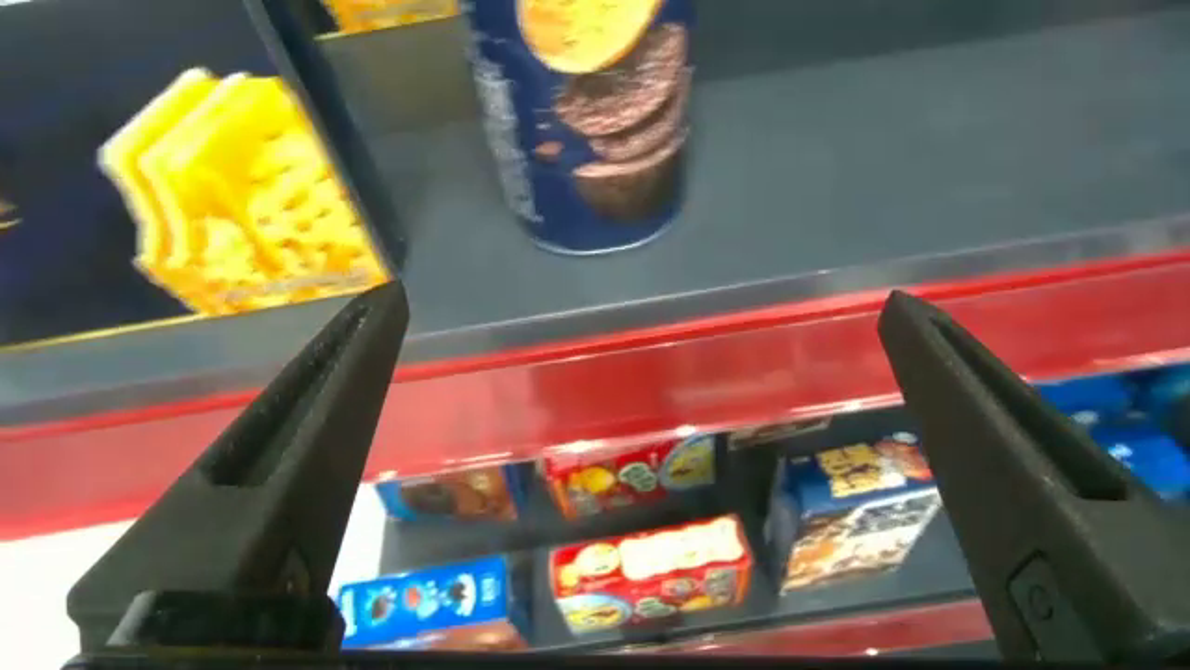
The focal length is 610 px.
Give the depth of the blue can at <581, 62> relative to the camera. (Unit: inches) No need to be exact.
around 6in
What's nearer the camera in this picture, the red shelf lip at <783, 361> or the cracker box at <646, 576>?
the red shelf lip
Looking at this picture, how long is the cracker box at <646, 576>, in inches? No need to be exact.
around 6in
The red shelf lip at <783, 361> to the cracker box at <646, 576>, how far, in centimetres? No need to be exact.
around 30cm
